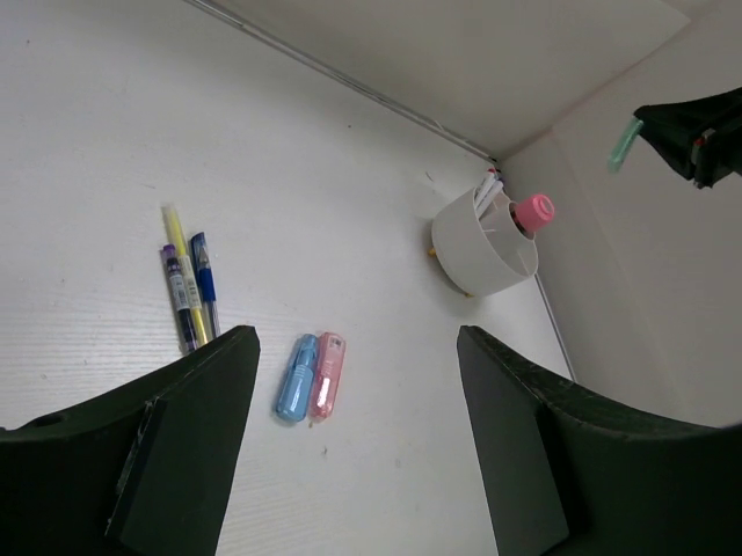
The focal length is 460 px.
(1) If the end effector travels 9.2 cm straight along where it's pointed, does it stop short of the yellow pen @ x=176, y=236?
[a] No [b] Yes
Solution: [b]
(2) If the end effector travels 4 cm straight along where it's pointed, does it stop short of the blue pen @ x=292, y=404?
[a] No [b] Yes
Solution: [b]
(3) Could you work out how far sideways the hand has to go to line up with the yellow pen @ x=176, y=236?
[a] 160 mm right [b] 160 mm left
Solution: [b]
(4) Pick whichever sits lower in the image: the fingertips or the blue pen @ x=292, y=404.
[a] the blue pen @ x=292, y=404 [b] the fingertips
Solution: [a]
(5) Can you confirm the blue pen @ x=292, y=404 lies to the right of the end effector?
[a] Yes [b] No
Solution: [b]
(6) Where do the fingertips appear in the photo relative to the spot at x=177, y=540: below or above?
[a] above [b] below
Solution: [a]
